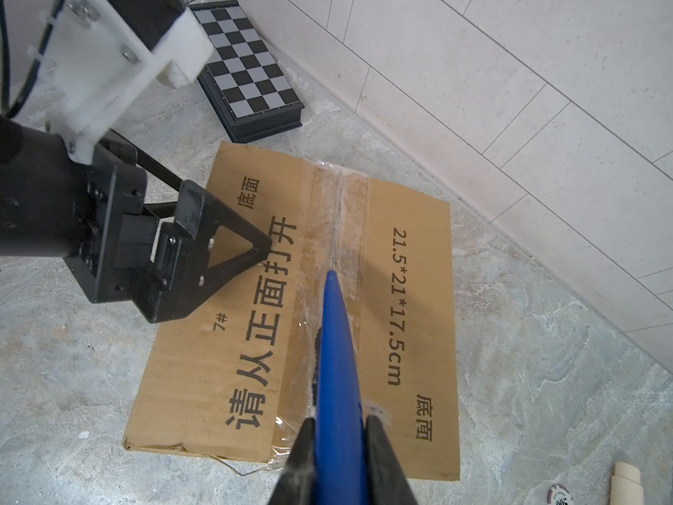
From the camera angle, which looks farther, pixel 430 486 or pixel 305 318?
pixel 430 486

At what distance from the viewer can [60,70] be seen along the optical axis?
0.130 meters

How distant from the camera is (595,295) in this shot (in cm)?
51.6

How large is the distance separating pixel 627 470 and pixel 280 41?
87.5cm

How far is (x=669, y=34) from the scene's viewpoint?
0.992ft

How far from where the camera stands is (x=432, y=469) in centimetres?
17.7

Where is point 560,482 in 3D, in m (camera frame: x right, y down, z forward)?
(0.313, 0.300, 0.375)

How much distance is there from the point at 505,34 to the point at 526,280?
348 mm

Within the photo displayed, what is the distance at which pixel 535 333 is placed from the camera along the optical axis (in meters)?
0.461

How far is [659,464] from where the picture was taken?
0.420 meters

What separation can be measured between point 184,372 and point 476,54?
492 mm

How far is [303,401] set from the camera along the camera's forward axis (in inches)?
6.80

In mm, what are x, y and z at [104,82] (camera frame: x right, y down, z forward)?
(-109, -74, 138)

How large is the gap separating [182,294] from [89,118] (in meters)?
0.085

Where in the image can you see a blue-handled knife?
[335,350]

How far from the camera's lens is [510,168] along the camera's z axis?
47.4 centimetres

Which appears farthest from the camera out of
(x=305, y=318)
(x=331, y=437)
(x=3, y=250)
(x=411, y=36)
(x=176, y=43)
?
(x=411, y=36)

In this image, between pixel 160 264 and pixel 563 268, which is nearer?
pixel 160 264
